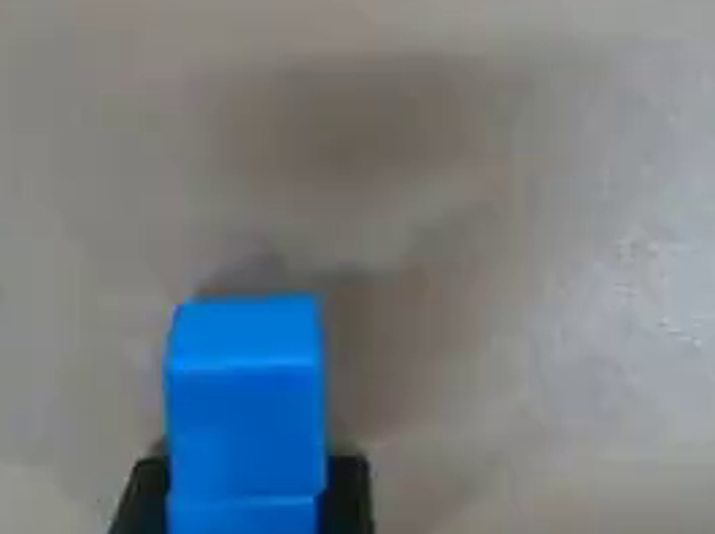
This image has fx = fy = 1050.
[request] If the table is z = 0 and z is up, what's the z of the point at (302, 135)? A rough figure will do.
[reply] 0cm.
